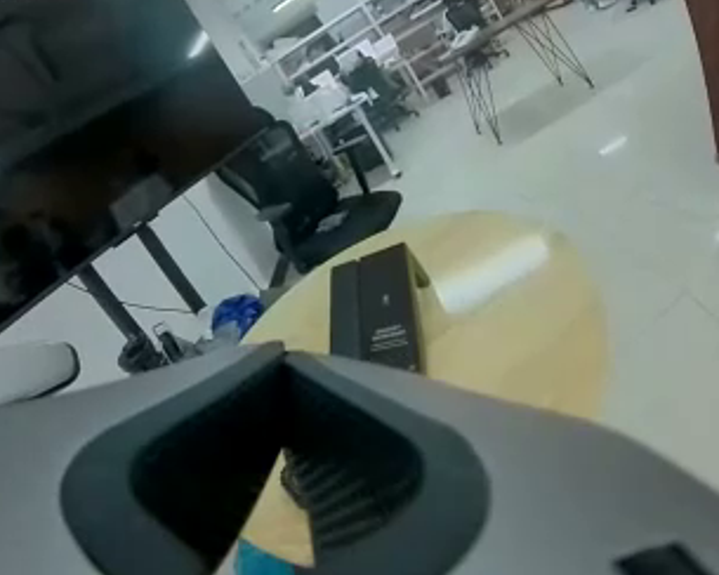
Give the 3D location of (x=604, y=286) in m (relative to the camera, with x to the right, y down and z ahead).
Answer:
(0.814, 0.040, 1.148)

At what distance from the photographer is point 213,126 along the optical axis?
2.931 feet

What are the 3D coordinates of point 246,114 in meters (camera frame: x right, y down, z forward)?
(-0.356, -0.546, 0.999)

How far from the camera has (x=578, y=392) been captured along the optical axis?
30.3 centimetres

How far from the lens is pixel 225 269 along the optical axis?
184.9cm

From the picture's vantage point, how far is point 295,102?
259.9cm

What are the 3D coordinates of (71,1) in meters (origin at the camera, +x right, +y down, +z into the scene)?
(-0.725, -0.687, 0.506)

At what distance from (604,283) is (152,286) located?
162.1 centimetres

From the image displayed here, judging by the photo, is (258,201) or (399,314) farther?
(258,201)

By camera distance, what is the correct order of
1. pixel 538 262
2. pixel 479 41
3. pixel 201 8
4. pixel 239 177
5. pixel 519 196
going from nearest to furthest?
pixel 538 262 < pixel 239 177 < pixel 519 196 < pixel 479 41 < pixel 201 8

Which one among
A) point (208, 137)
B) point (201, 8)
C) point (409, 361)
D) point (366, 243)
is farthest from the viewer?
point (201, 8)

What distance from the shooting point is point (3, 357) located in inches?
4.61

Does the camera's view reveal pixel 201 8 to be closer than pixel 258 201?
No

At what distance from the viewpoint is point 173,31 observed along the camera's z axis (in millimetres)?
765

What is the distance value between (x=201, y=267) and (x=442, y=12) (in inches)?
152.08

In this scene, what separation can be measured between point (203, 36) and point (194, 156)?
1.463ft

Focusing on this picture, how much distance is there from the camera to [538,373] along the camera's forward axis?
0.338m

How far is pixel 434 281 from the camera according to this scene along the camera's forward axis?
52.5 centimetres

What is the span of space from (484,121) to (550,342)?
2.825 m

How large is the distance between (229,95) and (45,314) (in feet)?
3.035

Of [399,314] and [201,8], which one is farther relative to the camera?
[201,8]

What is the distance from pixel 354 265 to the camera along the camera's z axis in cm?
48.2

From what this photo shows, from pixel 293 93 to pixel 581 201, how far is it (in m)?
2.384
